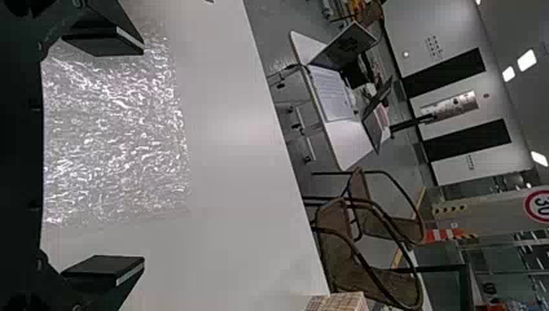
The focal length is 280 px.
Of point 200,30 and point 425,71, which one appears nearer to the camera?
point 200,30

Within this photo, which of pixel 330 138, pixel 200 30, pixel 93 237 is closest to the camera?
pixel 93 237

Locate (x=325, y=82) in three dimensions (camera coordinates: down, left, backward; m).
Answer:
(-0.312, -0.205, -1.217)

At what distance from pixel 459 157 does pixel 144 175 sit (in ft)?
25.291

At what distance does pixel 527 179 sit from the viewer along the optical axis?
6.016 metres

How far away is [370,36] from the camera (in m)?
1.204

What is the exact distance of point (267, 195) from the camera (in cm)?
49.8

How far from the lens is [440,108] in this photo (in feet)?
21.868

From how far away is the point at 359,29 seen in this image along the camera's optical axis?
1.064m

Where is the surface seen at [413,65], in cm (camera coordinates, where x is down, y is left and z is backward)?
(-217.4, -330.4, -682.7)

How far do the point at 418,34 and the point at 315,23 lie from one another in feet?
14.111

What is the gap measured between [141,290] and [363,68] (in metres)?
1.466

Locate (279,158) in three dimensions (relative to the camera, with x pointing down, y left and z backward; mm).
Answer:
(9, -1, -561)

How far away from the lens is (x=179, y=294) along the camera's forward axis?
12.30 inches

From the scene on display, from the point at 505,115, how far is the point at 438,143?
1408 mm

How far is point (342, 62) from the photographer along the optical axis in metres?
1.311

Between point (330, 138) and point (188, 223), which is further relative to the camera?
point (330, 138)

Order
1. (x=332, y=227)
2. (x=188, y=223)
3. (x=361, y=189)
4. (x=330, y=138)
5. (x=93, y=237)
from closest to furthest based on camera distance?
(x=93, y=237)
(x=188, y=223)
(x=330, y=138)
(x=332, y=227)
(x=361, y=189)

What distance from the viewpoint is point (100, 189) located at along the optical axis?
0.255 meters

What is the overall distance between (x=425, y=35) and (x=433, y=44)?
287mm

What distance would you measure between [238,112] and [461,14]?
25.150 ft

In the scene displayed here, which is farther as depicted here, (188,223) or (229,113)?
(229,113)

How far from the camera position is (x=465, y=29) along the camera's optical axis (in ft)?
20.317
